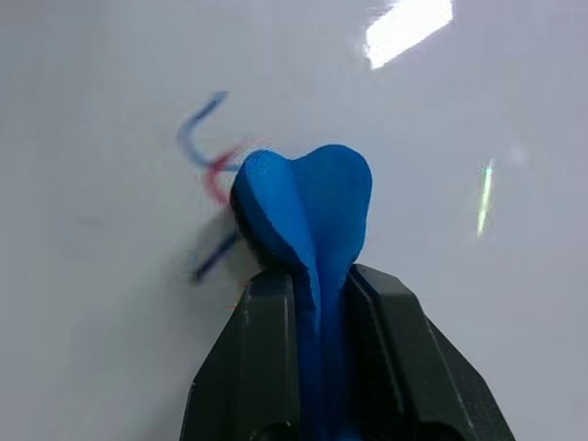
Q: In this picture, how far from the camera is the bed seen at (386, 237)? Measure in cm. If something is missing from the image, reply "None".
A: None
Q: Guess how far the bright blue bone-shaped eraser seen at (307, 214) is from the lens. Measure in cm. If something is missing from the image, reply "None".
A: 10.5 cm
